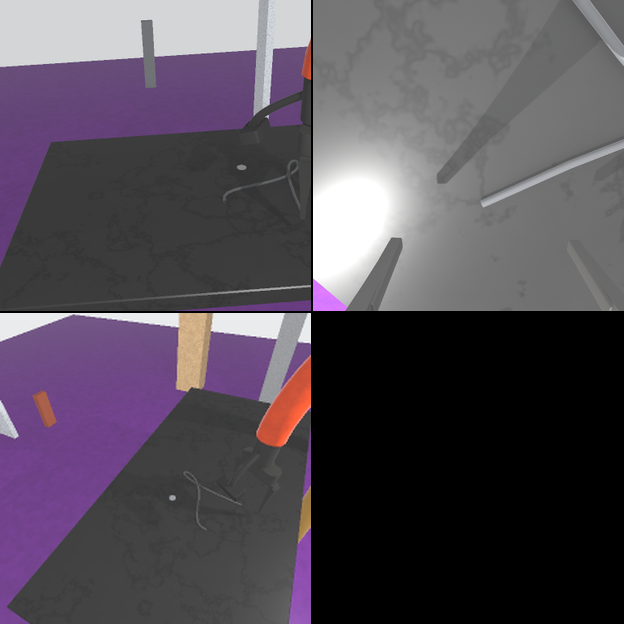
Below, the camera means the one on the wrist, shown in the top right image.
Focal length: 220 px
Distance of the surface at (379,131) from the lens in cm? Number only. 14.7
Which sits further from the lens, the surface at (405,160) or the surface at (545,306)? surface at (545,306)
is the surface at (375,63) more distant from the lens than the surface at (517,183) no
For this image, determine the depth of the surface at (323,126). (in cm) Number only. 14.5
How far away from the viewer does the surface at (511,53) sit in cm? Number only. 13.2
Distance of the surface at (545,306) relative to the surface at (517,183) in cm? Number only. 13.4
